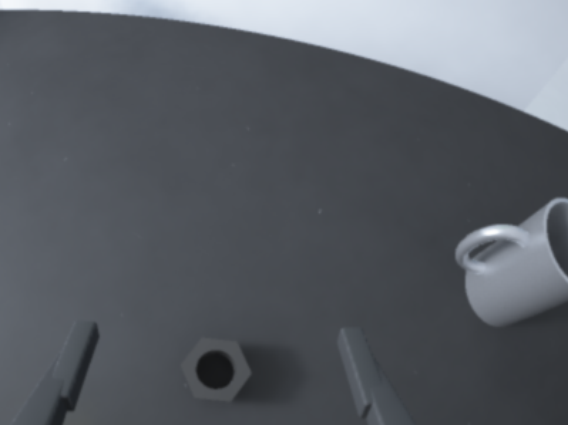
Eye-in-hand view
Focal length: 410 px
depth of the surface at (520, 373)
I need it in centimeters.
28.7 cm
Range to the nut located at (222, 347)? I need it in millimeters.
240 mm
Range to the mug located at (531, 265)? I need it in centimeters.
23.8 cm
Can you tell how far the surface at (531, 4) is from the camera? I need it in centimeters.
46.3 cm
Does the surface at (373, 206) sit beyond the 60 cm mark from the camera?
No
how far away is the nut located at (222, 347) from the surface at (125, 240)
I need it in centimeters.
10.8 cm
